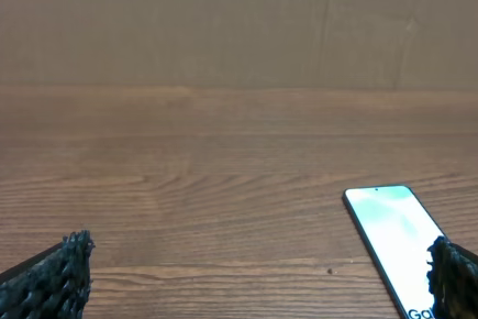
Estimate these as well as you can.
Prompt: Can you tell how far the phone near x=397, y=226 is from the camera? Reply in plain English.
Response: Approximately 334 millimeters.

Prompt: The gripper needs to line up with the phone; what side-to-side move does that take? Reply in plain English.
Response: Probably 125 millimeters right.

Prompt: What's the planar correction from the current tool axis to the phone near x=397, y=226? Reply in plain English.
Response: Move the gripper 125 millimeters right and 154 millimeters down.

